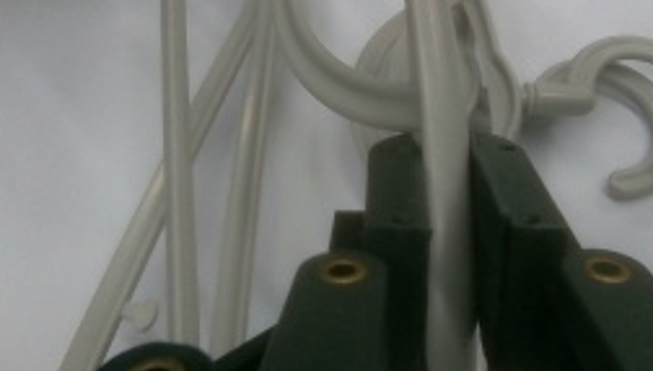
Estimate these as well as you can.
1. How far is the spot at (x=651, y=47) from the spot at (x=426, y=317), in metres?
About 0.200m
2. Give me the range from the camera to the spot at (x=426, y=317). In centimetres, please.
About 8.1cm
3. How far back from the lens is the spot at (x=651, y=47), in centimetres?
About 22.0cm
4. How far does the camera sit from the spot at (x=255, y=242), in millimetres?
About 216mm
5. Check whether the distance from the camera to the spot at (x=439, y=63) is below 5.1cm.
No
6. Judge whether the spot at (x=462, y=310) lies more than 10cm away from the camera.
No
